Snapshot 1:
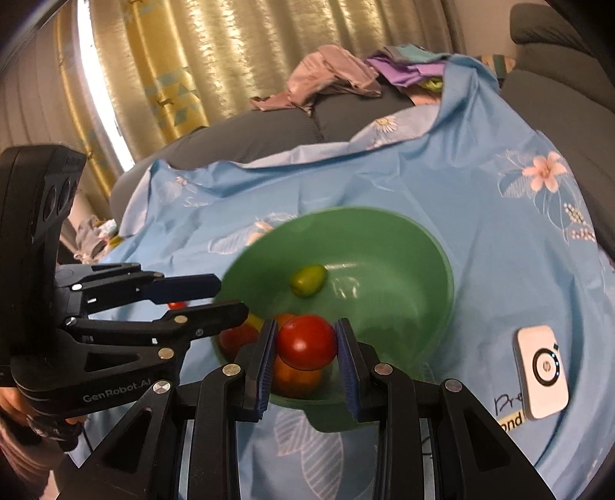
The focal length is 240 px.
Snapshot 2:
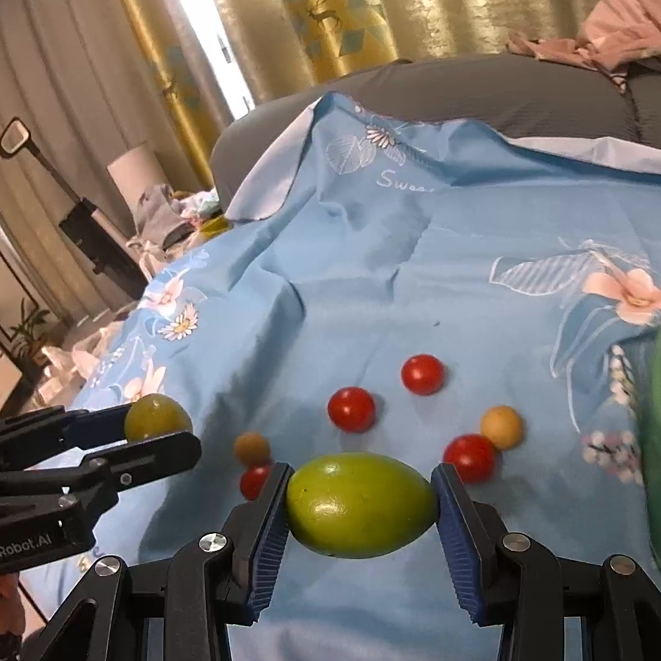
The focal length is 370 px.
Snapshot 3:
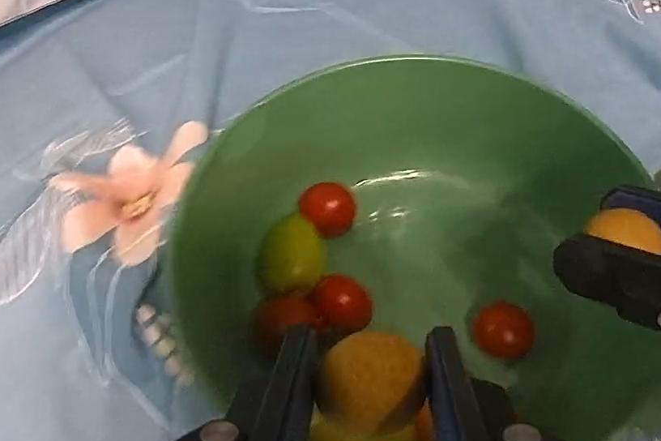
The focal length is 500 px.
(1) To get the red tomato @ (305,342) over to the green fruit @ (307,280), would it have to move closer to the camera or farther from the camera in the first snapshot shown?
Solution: farther
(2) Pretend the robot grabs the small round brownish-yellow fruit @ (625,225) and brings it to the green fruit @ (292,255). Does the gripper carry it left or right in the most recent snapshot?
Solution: left
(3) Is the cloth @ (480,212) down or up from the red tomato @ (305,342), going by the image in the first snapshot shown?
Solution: up
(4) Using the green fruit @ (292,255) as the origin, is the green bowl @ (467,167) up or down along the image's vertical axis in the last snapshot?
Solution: up
